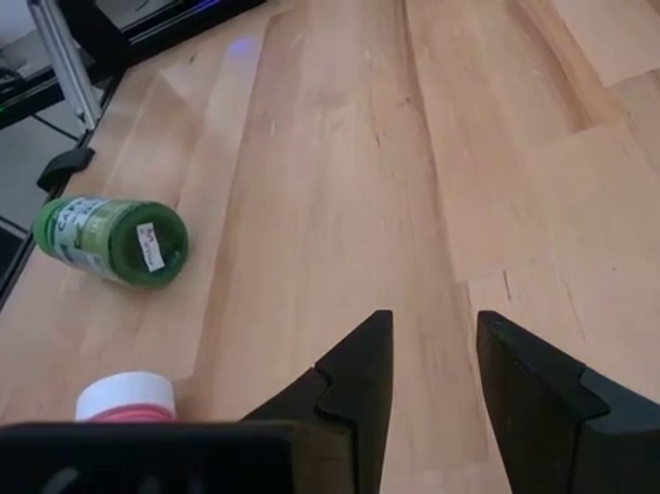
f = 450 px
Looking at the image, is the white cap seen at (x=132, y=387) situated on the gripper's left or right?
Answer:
left
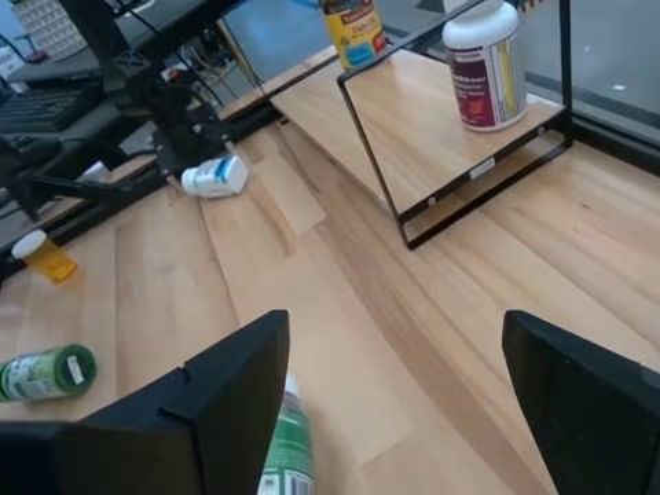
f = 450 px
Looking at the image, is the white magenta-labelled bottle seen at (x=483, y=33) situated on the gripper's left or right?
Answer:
right
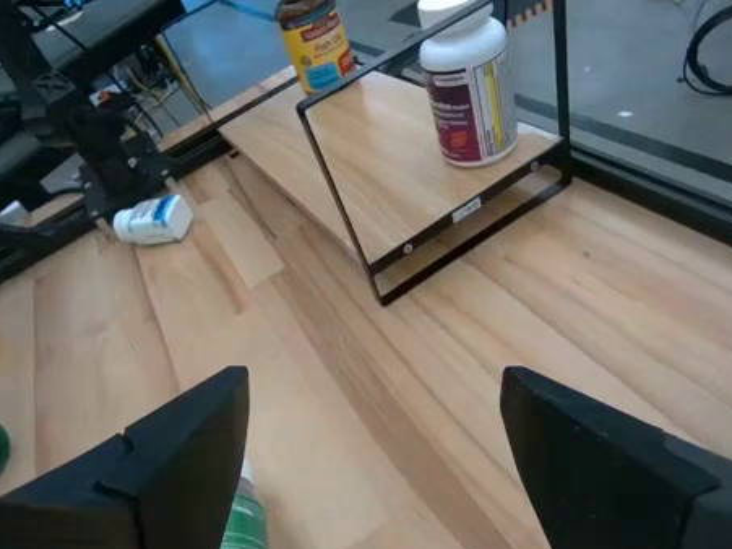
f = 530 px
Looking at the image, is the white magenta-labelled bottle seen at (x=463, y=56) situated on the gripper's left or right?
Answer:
right
